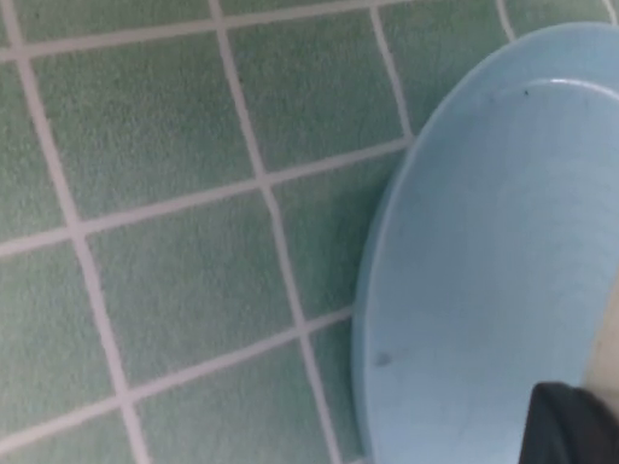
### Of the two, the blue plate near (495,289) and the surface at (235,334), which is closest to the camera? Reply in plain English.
the surface at (235,334)

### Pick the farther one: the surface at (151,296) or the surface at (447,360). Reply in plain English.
I think the surface at (447,360).

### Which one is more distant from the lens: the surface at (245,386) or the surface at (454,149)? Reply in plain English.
Looks like the surface at (454,149).

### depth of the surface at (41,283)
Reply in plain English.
The camera is 0.142 metres from the surface at (41,283).

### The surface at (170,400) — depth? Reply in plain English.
Depth: 0.151 metres.

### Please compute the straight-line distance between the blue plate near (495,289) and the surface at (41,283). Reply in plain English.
That's roughly 0.111 metres.

